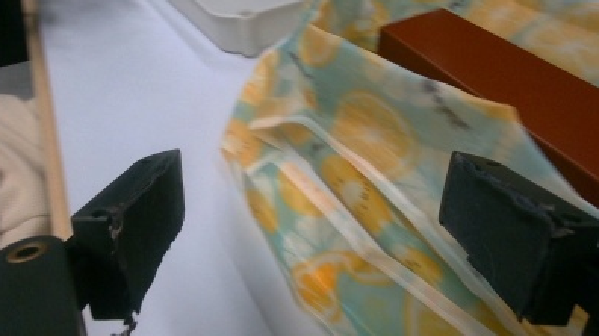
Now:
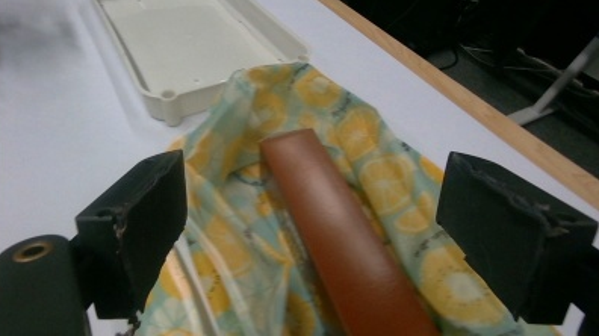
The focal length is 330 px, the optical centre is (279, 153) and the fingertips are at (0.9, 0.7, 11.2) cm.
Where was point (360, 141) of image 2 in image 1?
[509, 17]
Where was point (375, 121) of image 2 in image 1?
out of view
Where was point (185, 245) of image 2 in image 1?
[309, 154]
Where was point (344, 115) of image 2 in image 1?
[471, 0]
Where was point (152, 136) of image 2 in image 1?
[230, 68]
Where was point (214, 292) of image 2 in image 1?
[367, 200]
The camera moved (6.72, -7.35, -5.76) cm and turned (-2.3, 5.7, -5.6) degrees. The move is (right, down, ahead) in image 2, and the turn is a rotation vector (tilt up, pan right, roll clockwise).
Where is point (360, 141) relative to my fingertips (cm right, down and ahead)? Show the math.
In image 1: (509, 17)
Lens distortion: small
With the camera's turn undone = (509, 17) rotated by (2.3, -5.7, 5.6) degrees = (478, 31)
Shift in x = 478 − 360 = 118 px
Pixels from centre = 478 − 279 = 199 px
Depth = (focal length × move right − pixels from centre × move ahead) / shift = (330 × 6.72 − 199 × (-5.76)) / 118 = (2217.6 − (-1146.24)) / 118 = 3363.84 / 118 = 28.5 cm
Right of the camera = (x − centre x) × depth / focal length = (360 − 279) × 28.5 / 330 = 7.0 cm
Down from the camera = (y − centre y) × depth / focal length = (141 − 153) × 28.5 / 330 = -1.0 cm
From the fingertips = (right, down, depth) − fingertips = (7.0, -1.0, 28.5) − (0.9, 0.7, 11.2) = (6.1, -1.7, 17.3) cm
Between the fingers? no
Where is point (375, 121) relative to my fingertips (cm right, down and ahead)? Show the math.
In image 1: out of view, so can't triangulate
Depth ≈ 27.5 cm
Right of the camera = (x − centre x) × depth / focal length = (375 − 279) × 27.5 / 330 = 8.0 cm
Down from the camera = (y − centre y) × depth / focal length = (121 − 153) × 27.5 / 330 = -2.7 cm
From the fingertips = (right, down, depth) − fingertips = (8.0, -2.7, 27.5) − (0.9, 0.7, 11.2) = (7.1, -3.4, 16.3) cm
Between the fingers? no
